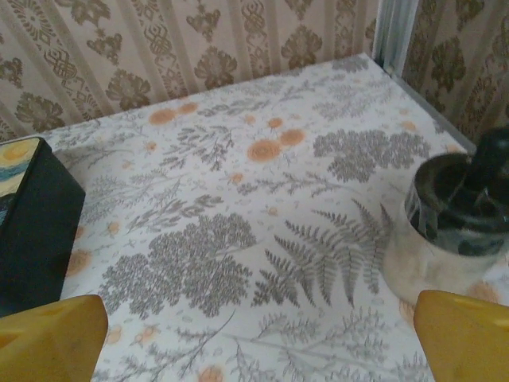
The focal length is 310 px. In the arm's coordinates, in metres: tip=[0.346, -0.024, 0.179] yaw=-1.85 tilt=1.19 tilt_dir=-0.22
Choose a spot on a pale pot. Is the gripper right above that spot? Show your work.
Pale pot: pixel (453, 231)
Where the gripper would land: below the picture
Error right in the picture ≈ 0.099 m
Error up in the picture ≈ 0.058 m
Picture right, in the arm's axes = (cos(yaw), sin(yaw)) = (cos(-1.85), sin(-1.85)) = (-0.276, -0.961)
Picture up, in the arm's axes = (-sin(yaw), cos(yaw)) = (0.961, -0.276)
Move = error right × picture right + error up × picture up = 0.099 × (-0.276, -0.961) + 0.058 × (0.961, -0.276) = (0.028, -0.111) m
Goal = tip + move = (0.346, -0.024) + (0.028, -0.111) = (0.374, -0.135) m
Length of the move = √(0.028² + (-0.111)²) = 0.114 m
Lined up (within 0.02 m)? 0.114 ≥ 0.02, so no
